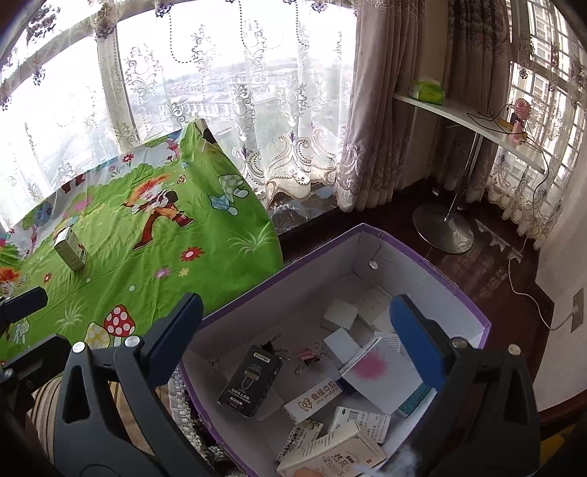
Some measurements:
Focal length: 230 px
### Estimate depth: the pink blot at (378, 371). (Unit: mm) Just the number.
209

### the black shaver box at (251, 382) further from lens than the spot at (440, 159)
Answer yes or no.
no

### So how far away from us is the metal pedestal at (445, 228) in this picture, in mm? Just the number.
1138

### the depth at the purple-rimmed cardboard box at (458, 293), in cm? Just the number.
22.3

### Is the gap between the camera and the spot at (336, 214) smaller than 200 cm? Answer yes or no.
yes

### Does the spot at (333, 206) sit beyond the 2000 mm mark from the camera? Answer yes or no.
no

